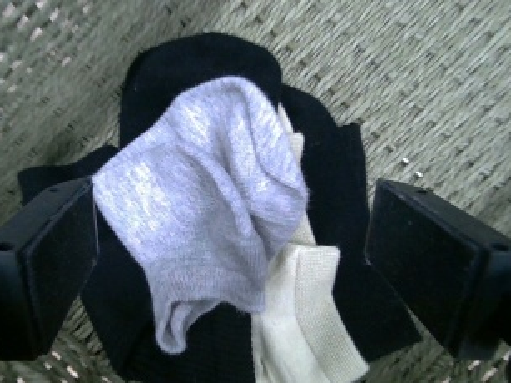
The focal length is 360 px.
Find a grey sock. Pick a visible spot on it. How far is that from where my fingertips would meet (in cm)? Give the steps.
Where the fingertips would meet: at (242, 206), depth ~ 11.2 cm
Grey sock: at (200, 192), depth ~ 14.0 cm
Forward = object depth - fingertip depth = 14.0 - 11.2 = 2.8 cm
Right of the fingertips ~ -1.3 cm
Down from the fingertips ~ -0.5 cm
Distance = sqrt(forward**2 + right**2 + down**2) = sqrt(2.8**2 + (-1.3)**2 + (-0.5)**2) = 3.1 cm
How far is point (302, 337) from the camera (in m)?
0.164
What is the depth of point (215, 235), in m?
0.141
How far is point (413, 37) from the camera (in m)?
0.184
